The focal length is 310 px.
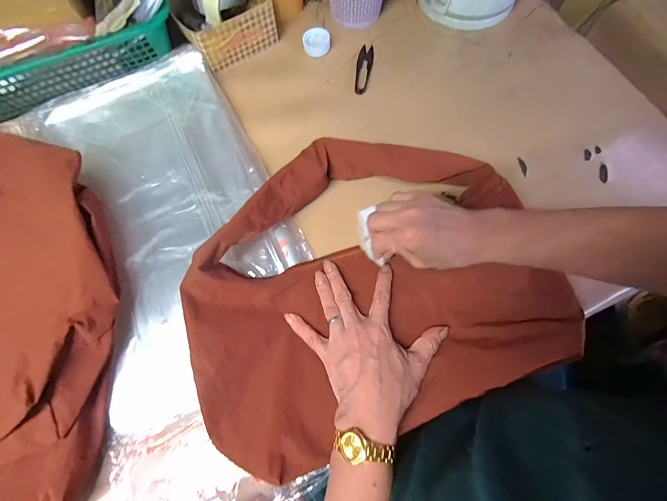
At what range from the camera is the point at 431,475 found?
9.68 inches

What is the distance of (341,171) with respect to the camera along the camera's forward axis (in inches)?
15.03

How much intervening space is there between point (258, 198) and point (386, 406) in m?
0.234

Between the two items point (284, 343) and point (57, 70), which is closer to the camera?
point (284, 343)

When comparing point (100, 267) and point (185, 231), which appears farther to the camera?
point (185, 231)

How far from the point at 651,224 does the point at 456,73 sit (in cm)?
33.4

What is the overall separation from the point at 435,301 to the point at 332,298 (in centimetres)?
11.6

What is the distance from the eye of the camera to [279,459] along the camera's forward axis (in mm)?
285

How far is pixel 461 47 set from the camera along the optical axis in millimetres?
482

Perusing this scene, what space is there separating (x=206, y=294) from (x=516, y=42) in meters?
0.566

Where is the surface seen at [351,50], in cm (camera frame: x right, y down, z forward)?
(2.8, -31.1, 48.4)

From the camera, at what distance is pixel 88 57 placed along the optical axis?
41.2cm

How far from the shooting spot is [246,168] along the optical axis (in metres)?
0.407

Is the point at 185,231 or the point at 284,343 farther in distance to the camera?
the point at 185,231

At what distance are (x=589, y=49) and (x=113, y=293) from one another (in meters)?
0.726

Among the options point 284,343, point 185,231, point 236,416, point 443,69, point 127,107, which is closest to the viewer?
point 236,416

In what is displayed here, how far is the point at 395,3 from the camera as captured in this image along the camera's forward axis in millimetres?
518

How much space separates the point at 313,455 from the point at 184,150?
0.390 meters

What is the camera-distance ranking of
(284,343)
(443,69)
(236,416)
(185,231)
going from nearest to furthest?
(236,416)
(284,343)
(185,231)
(443,69)

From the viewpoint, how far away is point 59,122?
0.420 meters

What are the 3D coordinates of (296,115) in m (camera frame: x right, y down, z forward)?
(-0.055, -0.198, 0.455)

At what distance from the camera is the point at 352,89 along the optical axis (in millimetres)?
460

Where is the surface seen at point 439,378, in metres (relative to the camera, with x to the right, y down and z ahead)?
(0.105, 0.127, 0.315)
